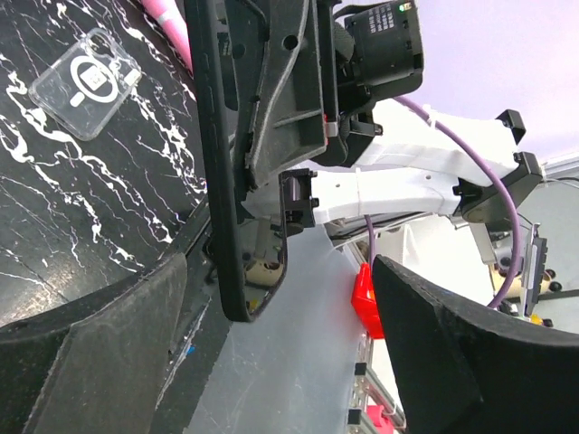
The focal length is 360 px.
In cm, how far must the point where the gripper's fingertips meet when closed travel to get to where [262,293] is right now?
3.4

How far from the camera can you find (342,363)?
75.9cm

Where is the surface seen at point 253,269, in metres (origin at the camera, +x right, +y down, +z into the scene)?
(-0.014, 0.024, 0.169)

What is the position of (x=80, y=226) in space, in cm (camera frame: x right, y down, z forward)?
(-21.1, 0.7, 36.5)

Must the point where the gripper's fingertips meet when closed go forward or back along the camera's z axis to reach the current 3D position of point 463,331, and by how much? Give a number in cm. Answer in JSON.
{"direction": "back", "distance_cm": 7.5}

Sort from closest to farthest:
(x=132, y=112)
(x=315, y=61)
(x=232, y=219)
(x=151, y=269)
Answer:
(x=151, y=269) → (x=232, y=219) → (x=315, y=61) → (x=132, y=112)

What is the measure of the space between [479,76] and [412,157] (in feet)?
1.17

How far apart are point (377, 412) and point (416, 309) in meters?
0.84

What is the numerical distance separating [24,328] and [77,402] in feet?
0.06

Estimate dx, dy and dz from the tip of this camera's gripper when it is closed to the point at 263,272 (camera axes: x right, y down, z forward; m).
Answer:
(-0.008, 0.008, 0.030)

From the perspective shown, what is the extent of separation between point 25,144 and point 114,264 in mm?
147

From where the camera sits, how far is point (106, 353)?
0.08 metres

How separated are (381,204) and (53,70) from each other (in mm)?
418

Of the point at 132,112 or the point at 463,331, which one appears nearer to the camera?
the point at 463,331

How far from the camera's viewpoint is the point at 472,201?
443mm

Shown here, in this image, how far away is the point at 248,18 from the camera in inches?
7.48

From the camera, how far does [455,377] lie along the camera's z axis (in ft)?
0.25

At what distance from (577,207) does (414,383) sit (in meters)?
3.47

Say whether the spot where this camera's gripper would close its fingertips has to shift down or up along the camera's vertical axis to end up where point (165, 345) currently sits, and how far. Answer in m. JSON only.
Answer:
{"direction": "down", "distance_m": 0.026}

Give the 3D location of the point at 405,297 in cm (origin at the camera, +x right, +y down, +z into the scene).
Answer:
(3.7, 2.3, 10.7)

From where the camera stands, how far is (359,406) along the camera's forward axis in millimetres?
770

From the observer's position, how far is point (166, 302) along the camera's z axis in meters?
0.12

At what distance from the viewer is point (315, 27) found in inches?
7.63

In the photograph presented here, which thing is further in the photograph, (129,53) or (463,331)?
(129,53)

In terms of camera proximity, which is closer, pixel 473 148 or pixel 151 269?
pixel 151 269

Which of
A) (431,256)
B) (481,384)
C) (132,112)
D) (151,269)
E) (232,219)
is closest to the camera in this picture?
(481,384)

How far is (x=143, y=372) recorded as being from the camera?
103mm
